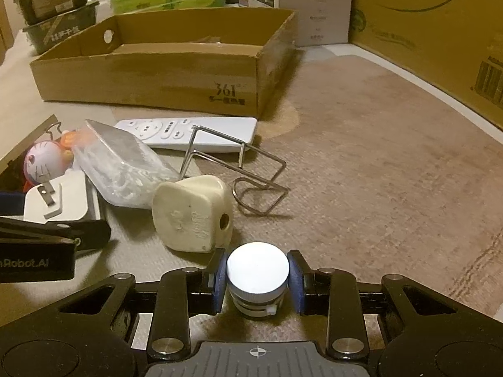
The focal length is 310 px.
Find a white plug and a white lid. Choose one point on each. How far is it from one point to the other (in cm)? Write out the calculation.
White plug: at (192, 211), depth ≈ 17.2 cm
White lid: at (257, 269), depth ≈ 12.8 cm
Difference in the image plane ≈ 4.2 cm
Depth difference = 17.2 - 12.8 = 4.4 cm
Total distance = √(difference in the image plane² + depth difference²) = √(4.2² + 4.4²) = 6.1 cm
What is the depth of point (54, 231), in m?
0.133
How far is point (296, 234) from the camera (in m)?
0.202
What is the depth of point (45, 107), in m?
0.354
